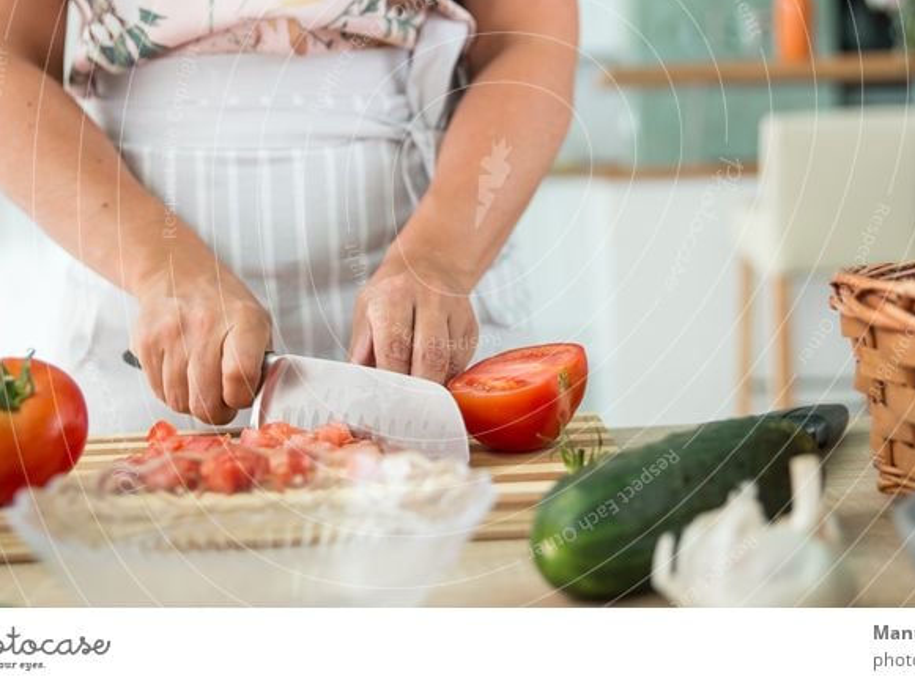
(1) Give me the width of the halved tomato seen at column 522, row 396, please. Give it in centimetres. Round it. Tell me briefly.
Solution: roughly 7 cm
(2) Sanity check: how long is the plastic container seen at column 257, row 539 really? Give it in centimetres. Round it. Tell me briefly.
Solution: Approximately 21 cm.
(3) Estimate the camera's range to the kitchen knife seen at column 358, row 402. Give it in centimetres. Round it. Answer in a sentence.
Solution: It's about 92 cm away.
